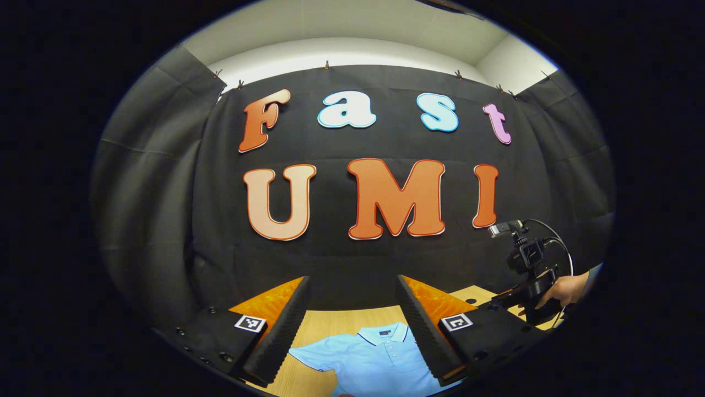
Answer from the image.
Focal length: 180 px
depth reading for point (343, 156): 0.618m
depth reading for point (334, 223): 0.612m
depth reading for point (289, 212): 0.625m
depth reading for point (384, 286): 0.613m
depth reading for point (354, 294): 0.614m
depth reading for point (407, 87): 0.608m
3D dist point (354, 294) to point (307, 153): 0.649m
